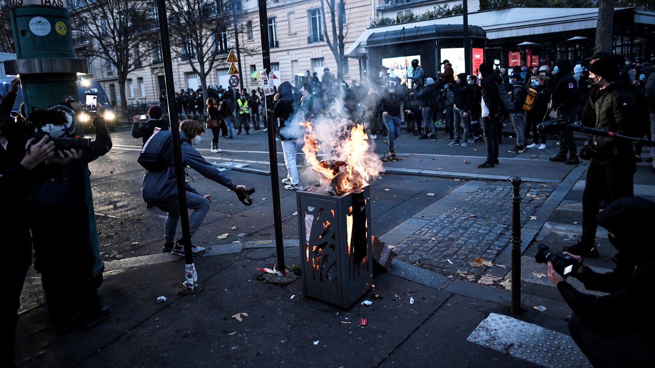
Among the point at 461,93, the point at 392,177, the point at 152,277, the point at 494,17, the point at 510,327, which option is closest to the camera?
the point at 510,327

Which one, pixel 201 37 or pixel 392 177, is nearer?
pixel 392 177

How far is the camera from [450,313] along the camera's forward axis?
12.8ft

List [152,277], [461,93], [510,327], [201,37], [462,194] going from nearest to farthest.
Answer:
[510,327] → [152,277] → [462,194] → [461,93] → [201,37]

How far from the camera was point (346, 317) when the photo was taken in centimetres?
392

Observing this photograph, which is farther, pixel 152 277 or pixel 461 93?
pixel 461 93

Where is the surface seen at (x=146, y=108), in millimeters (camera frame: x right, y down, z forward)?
(-13271, -5551, 34156)

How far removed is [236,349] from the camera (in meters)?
3.56

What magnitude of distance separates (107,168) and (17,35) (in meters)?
9.53

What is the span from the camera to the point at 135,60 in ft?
106

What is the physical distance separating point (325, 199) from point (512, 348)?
5.82 feet

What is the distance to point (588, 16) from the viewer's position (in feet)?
65.4

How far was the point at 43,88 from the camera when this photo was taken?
13.2ft

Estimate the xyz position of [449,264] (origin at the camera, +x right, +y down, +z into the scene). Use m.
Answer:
(1.30, 0.86, 4.94)

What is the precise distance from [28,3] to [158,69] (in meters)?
42.3

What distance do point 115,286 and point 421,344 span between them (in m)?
3.19

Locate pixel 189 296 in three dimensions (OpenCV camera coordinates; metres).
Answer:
(-1.33, 1.08, 4.48)

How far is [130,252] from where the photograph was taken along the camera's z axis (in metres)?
6.04

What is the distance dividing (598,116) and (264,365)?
420cm

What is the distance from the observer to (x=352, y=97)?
12695mm

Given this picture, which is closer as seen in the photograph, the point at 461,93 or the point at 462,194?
the point at 462,194

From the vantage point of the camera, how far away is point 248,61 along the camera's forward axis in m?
37.4

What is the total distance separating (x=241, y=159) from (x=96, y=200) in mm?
4468
